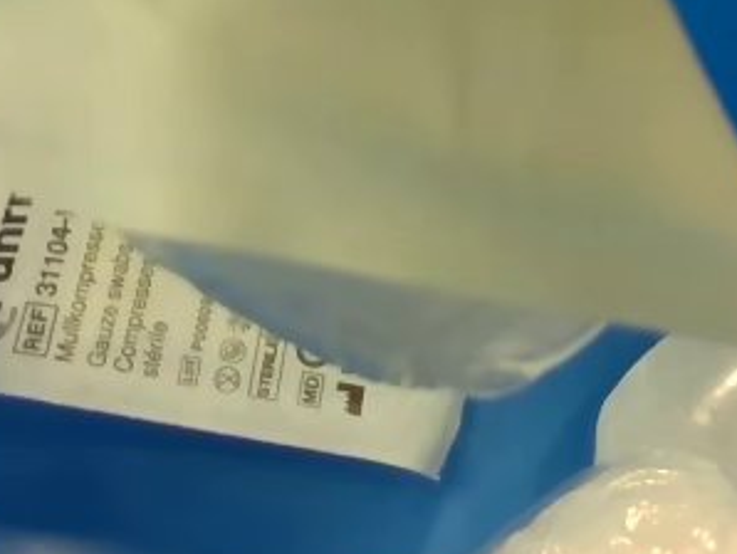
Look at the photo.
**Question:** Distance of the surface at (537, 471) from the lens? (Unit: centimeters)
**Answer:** about 23.0 centimetres

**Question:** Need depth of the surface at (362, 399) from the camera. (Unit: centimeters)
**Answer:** about 20.1 centimetres

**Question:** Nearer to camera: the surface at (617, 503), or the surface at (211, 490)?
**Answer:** the surface at (617, 503)

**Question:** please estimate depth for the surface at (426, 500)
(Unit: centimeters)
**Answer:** about 22.6 centimetres

